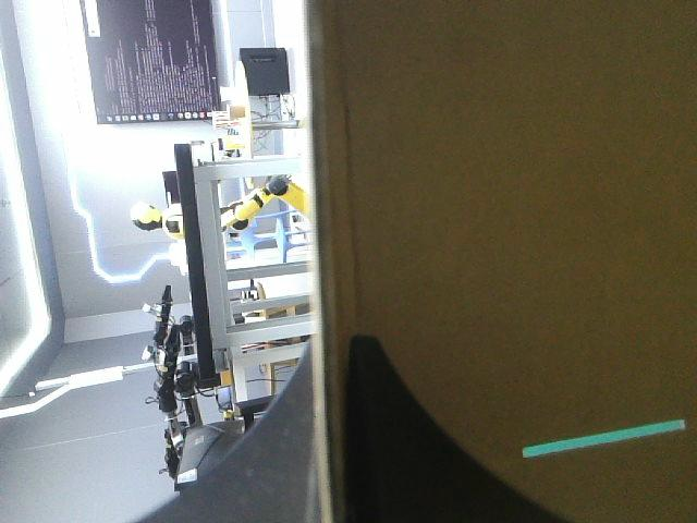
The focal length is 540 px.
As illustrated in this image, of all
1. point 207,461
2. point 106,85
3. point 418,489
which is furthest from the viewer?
point 106,85

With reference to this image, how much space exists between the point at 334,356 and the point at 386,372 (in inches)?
0.45

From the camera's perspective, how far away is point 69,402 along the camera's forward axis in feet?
12.308

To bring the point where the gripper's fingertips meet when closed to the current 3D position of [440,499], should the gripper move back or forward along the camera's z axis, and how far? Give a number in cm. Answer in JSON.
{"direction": "back", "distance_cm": 5.8}

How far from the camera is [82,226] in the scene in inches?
173.87

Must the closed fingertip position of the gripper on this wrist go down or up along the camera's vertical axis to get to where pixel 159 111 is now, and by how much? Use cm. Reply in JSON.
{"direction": "up", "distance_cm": 99.9}

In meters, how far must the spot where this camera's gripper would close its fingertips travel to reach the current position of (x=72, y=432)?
3.945

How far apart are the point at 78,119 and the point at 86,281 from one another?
1340mm

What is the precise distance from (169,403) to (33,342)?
3.171 meters

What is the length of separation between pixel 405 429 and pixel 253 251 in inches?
142.27

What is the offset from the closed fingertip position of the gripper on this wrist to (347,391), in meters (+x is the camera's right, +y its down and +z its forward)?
(-0.001, -0.001, -0.016)

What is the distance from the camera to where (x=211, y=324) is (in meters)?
1.554

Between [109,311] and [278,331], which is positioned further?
[109,311]

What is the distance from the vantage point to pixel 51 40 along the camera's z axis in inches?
159.07

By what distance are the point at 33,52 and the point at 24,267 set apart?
5.324 ft

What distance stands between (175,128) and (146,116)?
232 mm

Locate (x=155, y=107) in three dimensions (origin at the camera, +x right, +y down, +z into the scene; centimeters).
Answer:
(-148.1, -99.9, 424.5)

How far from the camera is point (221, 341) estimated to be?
1575 millimetres

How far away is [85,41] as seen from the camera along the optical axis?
4055 mm

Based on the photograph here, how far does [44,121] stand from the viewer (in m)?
4.182

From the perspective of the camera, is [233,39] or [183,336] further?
[233,39]

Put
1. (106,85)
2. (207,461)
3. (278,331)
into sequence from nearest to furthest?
(207,461), (278,331), (106,85)

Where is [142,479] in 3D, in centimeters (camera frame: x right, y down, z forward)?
(-113.0, 137.4, 304.4)

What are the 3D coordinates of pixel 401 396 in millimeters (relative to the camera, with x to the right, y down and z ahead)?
(9, 27, 90)

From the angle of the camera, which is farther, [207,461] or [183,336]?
[183,336]

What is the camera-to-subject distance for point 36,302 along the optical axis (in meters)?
4.293

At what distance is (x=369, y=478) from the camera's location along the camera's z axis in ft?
0.230
